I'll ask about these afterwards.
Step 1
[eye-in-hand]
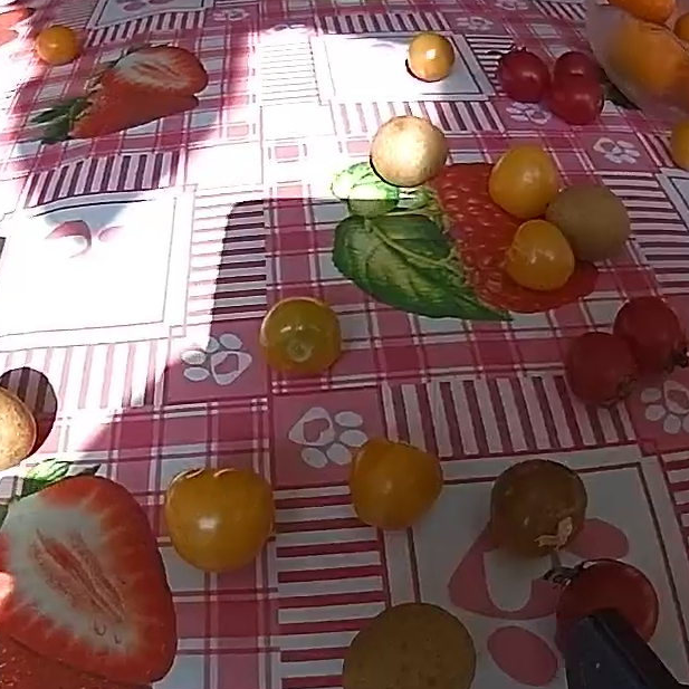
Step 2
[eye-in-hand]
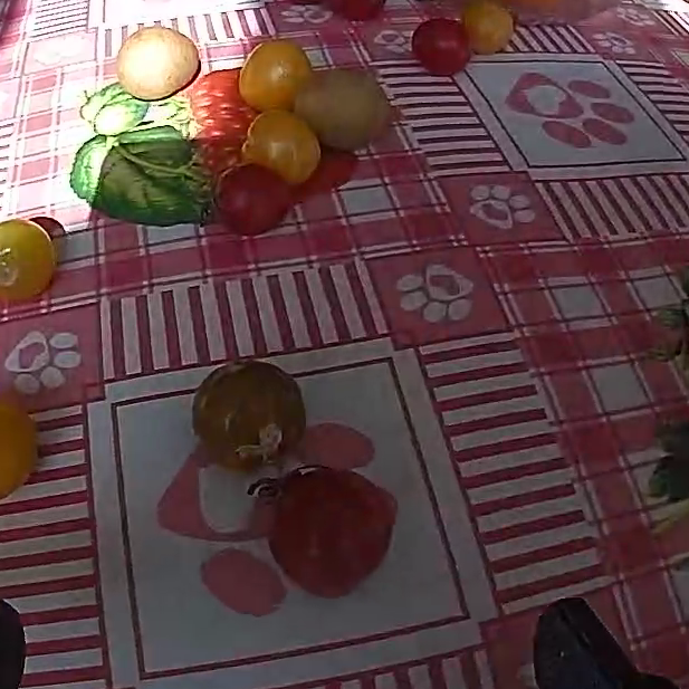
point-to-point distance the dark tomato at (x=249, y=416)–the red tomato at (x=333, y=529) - 3 centimetres
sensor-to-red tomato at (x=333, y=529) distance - 12 centimetres
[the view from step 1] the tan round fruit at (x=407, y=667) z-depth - 12 centimetres
